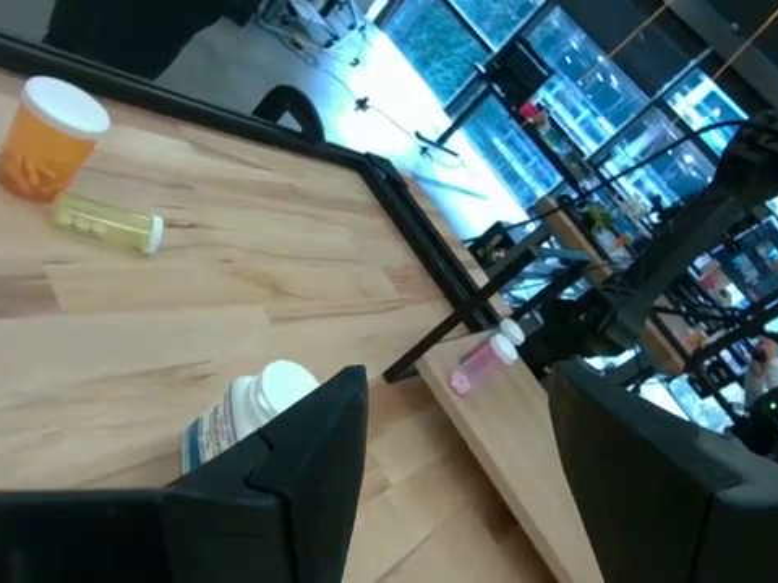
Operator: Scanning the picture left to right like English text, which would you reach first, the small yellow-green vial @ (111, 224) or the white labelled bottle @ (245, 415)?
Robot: The small yellow-green vial
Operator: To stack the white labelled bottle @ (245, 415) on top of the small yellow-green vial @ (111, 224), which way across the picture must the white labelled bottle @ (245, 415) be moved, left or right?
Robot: Left
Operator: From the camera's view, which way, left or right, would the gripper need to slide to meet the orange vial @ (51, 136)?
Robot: Left
